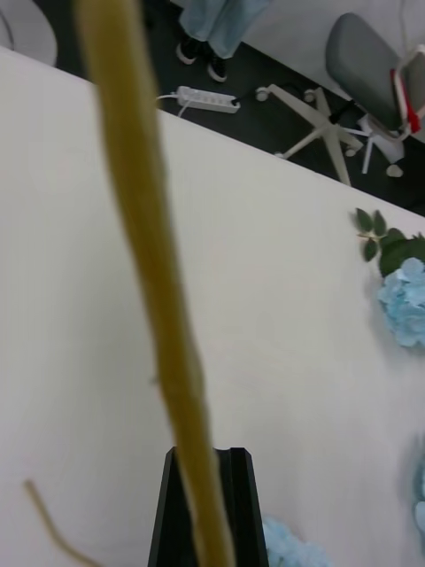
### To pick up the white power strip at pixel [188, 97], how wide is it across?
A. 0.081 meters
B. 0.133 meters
A. 0.081 meters

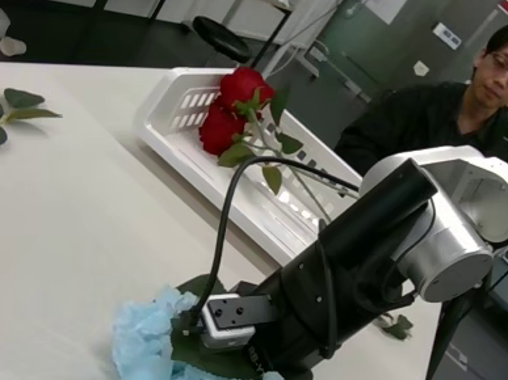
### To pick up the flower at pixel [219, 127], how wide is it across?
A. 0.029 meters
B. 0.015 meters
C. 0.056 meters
C. 0.056 meters

